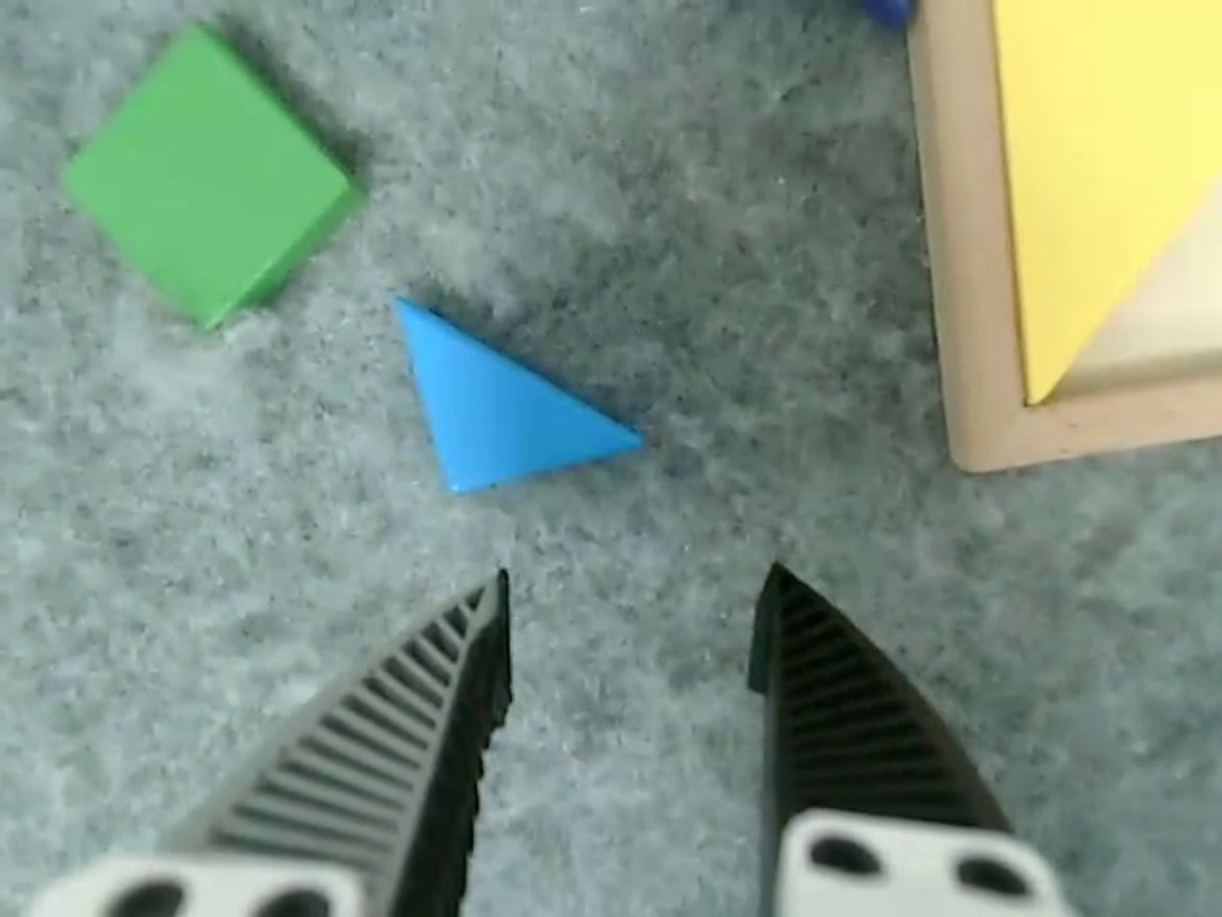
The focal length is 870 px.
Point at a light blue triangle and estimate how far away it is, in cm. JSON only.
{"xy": [506, 409], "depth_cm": 14.2}
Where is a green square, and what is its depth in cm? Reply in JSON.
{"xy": [207, 172], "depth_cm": 13.6}
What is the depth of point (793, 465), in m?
0.15
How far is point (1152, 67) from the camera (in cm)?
12.4
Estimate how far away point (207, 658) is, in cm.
15.9
